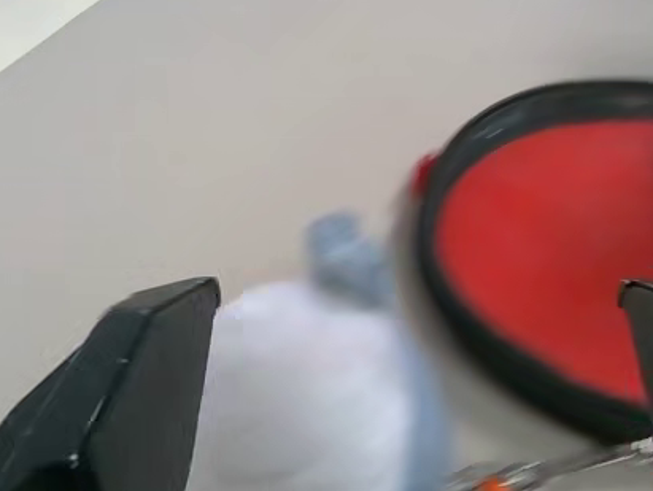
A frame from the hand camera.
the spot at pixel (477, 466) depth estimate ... 18.4 centimeters
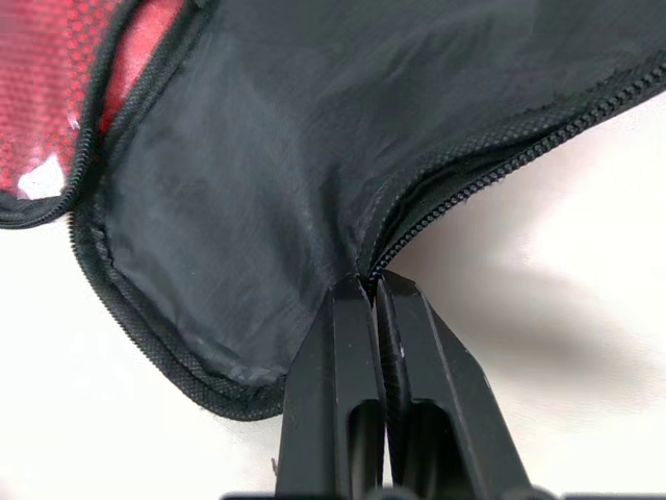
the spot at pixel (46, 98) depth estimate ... 14.9 centimeters
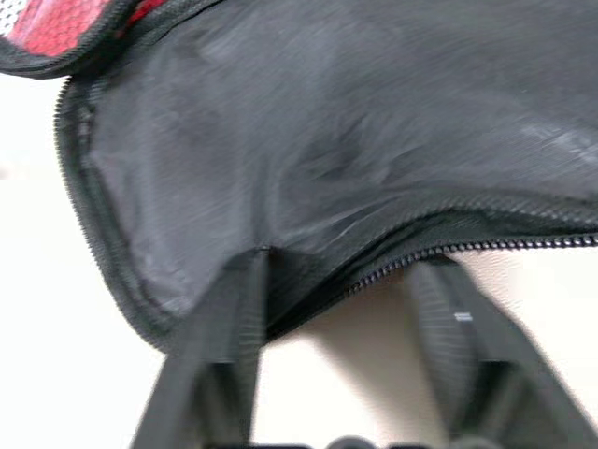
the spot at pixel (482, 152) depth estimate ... 9.0 centimeters
